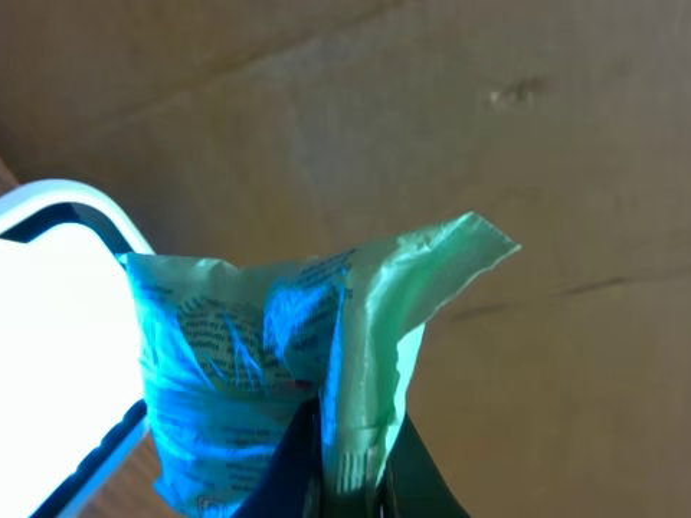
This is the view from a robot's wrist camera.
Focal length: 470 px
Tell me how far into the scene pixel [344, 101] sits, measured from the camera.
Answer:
20.3 cm
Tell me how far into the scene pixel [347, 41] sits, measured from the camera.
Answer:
19.0 cm
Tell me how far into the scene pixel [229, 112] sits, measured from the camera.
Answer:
21.5 cm
